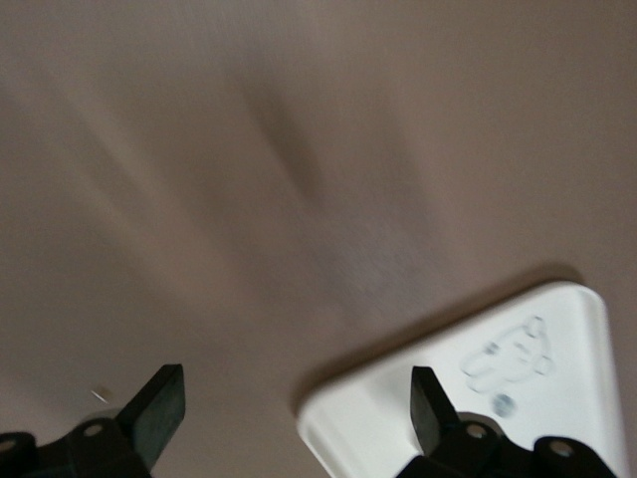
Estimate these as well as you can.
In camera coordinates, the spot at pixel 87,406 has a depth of 0.243 meters.
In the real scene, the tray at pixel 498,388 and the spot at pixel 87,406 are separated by 0.289 meters, point to point.
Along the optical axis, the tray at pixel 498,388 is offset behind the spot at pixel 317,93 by 0.111 meters.
